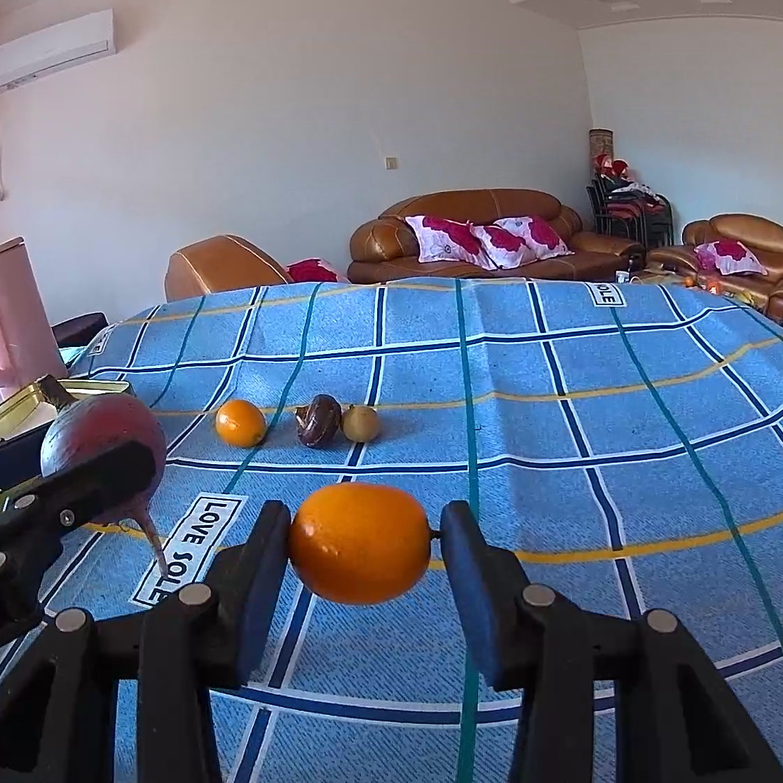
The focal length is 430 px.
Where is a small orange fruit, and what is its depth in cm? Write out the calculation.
Location: (238, 422)
Endpoints: (230, 443), (251, 403)
Size in the image = sqrt((251 - 230)^2 + (443 - 403)^2) = 45 px
Physical size: about 3.4 cm
Depth = focal length * physical size / size in the image = 430 * 3.4 / 45 = 32.5 cm
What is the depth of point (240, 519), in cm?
24.6
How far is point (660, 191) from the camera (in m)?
2.988
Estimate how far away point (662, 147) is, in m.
2.759
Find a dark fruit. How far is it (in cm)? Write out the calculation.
Location: (316, 419)
Endpoints: (297, 435), (340, 407)
Size in the image = sqrt((340 - 297)^2 + (435 - 407)^2) = 51 px
Physical size: about 3.6 cm
Depth = focal length * physical size / size in the image = 430 * 3.6 / 51 = 30.4 cm
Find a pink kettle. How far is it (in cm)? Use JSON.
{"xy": [8, 334], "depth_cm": 40.7}
